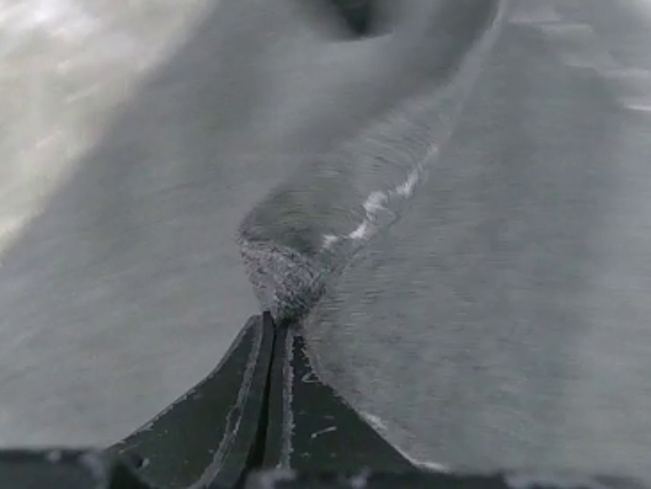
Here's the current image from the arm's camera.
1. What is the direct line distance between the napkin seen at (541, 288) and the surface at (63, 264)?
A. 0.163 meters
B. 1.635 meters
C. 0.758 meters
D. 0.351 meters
A.
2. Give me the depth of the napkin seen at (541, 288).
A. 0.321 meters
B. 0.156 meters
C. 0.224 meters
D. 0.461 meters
C.
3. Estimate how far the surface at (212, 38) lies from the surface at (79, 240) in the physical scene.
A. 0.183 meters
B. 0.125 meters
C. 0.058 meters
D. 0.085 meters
D.
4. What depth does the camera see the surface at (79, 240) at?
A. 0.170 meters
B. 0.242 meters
B.
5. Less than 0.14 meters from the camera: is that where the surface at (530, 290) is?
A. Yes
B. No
B.
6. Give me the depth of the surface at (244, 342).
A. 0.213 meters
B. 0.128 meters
B.
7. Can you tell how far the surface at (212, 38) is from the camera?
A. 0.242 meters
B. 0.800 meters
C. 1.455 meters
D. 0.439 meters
A.
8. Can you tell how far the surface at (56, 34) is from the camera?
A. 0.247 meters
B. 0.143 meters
A.
